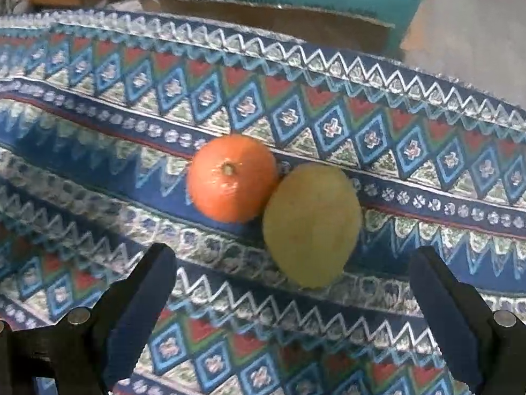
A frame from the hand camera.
(1) In this image, is the orange fruit at (233, 176) narrower than 4 centimetres? Format: JSON
Solution: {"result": false}
